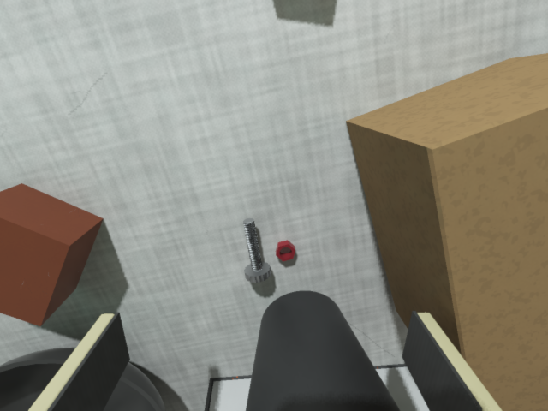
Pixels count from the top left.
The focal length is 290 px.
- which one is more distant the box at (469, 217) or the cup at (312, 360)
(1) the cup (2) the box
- 1
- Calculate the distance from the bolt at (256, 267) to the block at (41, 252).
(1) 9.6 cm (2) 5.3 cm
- 1
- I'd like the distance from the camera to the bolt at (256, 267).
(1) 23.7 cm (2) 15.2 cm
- 2
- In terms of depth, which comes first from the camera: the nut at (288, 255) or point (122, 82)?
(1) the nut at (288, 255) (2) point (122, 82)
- 2
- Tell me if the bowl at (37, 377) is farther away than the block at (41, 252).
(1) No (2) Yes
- 2
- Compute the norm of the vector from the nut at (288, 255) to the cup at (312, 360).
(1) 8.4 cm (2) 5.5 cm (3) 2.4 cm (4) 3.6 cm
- 2
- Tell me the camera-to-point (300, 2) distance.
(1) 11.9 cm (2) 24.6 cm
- 1
